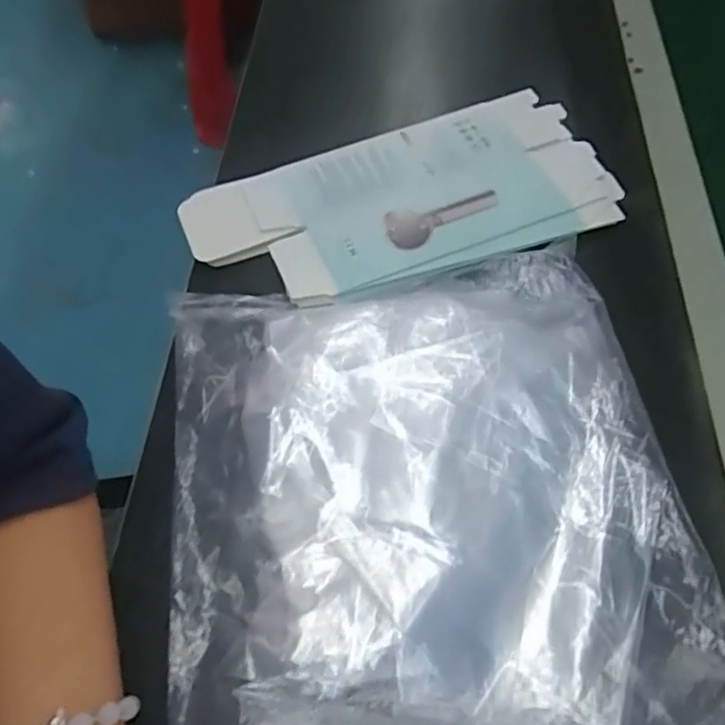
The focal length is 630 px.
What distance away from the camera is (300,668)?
0.881 ft

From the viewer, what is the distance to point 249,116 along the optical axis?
3.886ft

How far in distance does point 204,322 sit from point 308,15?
2.531 feet

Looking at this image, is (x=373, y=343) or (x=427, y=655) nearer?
(x=427, y=655)

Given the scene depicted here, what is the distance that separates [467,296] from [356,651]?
8.00 inches

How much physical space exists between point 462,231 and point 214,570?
249 mm

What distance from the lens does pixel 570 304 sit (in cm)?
36.3

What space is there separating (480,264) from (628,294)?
0.109m

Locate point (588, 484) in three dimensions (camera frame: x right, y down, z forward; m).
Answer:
(0.113, 0.061, 0.314)

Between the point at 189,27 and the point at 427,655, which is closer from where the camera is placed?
the point at 427,655

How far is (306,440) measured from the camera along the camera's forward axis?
0.320 meters

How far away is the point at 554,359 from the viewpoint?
1.109 ft

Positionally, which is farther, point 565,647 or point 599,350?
point 599,350

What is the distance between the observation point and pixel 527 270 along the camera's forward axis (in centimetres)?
38.0

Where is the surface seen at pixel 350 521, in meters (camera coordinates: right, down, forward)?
(-0.006, 0.076, 0.300)

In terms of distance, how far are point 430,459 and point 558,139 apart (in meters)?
0.262

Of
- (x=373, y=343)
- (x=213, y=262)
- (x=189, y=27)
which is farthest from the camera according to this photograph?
(x=189, y=27)

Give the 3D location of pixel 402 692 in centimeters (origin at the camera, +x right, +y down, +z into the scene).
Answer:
(1.7, 14.1, 26.5)

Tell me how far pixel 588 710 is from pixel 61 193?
1.675m

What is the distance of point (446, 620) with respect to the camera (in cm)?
27.9

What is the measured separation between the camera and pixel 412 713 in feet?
0.863

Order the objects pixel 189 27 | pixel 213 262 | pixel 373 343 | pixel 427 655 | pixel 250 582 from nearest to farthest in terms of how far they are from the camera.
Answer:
pixel 427 655 → pixel 250 582 → pixel 373 343 → pixel 213 262 → pixel 189 27

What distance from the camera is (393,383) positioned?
1.075ft
